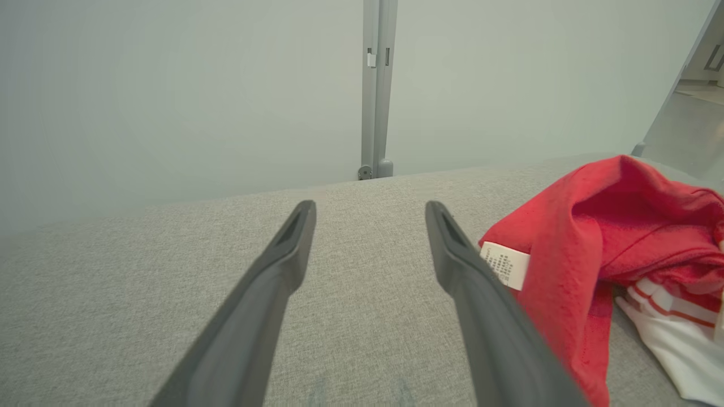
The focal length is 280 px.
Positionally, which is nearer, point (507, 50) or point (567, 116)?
point (507, 50)

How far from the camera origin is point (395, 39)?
0.565m

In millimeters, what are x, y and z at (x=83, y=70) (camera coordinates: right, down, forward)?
(-473, -210, 444)

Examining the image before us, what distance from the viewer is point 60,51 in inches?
16.56

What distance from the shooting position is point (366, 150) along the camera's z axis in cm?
66.9

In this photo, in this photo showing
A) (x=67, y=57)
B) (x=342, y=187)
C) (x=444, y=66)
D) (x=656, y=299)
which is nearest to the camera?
(x=656, y=299)

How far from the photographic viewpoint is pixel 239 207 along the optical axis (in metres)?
0.318

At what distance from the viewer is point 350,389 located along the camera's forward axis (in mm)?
158

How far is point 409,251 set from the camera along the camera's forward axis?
25.2cm

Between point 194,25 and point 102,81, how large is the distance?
19.1 cm

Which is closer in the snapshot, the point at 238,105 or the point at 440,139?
the point at 238,105

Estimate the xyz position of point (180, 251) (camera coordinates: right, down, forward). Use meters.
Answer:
(-0.166, 0.052, 0.249)

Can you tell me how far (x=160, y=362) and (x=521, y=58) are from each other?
0.825m

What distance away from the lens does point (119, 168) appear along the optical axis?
0.540 metres

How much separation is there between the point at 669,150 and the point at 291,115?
127.7 cm

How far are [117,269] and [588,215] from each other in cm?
36.5

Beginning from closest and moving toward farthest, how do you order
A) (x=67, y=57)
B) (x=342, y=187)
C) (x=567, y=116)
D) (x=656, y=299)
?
(x=656, y=299) < (x=342, y=187) < (x=67, y=57) < (x=567, y=116)

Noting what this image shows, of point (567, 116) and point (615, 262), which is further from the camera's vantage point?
point (567, 116)

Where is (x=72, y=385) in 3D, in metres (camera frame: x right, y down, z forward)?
(-0.173, 0.115, 0.152)

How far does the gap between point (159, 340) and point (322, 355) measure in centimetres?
11.0

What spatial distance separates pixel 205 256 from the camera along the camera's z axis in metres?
0.243

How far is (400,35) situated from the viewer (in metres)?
0.563

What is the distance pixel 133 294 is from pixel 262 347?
0.704 ft
